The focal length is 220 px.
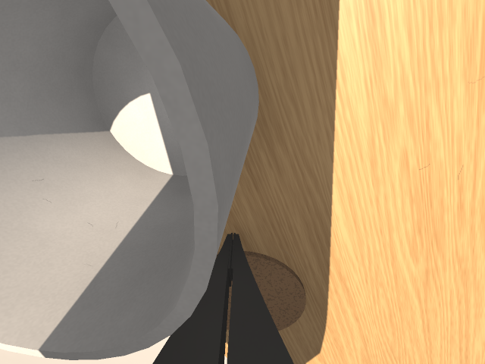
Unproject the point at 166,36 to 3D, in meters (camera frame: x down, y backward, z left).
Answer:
(-0.013, -0.019, 0.007)

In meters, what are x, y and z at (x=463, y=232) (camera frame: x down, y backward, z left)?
(0.029, -0.130, -0.128)

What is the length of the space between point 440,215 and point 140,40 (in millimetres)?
165

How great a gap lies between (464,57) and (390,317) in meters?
0.173

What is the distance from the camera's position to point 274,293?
0.166 meters

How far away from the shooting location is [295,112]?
4.37 inches

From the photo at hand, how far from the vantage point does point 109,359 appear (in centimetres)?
25.5

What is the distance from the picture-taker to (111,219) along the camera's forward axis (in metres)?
0.089

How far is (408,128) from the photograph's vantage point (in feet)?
0.355

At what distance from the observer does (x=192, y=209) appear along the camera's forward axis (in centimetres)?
8.8

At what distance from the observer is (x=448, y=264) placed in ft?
0.463

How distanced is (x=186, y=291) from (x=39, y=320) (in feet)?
0.162

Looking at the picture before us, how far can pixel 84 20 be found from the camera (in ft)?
0.288

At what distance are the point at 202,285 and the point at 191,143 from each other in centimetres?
2.2

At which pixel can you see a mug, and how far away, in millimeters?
(114, 168), 113 millimeters
